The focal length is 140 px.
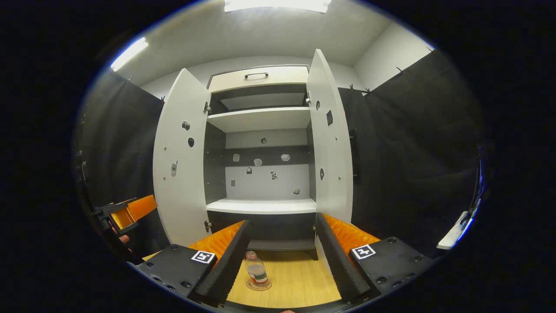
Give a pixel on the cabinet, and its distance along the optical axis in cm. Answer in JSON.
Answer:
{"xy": [260, 143], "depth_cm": 84.9}

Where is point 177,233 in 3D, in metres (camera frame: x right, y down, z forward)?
(-0.329, 0.273, 0.298)

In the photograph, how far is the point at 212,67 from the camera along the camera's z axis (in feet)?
5.022

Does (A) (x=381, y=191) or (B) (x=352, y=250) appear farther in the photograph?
(A) (x=381, y=191)

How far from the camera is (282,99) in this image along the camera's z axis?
0.749 meters

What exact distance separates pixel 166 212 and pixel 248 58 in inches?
94.01

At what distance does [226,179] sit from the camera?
2.748 feet

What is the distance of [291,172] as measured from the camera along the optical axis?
82.5cm

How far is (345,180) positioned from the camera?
26.8 cm

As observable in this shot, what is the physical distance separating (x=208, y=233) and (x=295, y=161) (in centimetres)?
65.8

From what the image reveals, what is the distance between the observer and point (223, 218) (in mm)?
681

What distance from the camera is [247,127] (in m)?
0.776

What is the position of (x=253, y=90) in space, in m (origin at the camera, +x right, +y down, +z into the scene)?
(-0.128, -0.403, 0.622)

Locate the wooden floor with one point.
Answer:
(299,278)

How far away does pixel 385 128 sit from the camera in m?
0.908

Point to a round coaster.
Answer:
(259, 287)

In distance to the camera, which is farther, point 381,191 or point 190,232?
point 381,191

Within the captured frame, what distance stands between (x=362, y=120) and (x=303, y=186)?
2.794 ft

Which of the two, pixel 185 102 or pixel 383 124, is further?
pixel 383 124

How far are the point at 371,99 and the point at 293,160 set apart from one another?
107.8 cm
